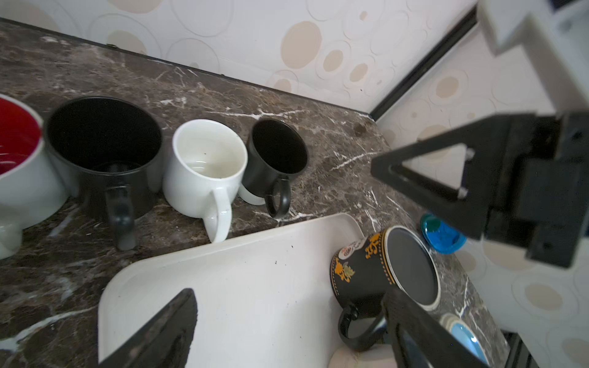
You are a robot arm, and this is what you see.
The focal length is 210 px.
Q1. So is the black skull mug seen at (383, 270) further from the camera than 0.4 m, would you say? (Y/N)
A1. N.

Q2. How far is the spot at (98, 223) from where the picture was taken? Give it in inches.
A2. About 8.7 in.

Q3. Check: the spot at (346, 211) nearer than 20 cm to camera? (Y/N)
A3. N.

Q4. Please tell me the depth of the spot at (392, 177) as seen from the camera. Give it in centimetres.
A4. About 16.0 cm.

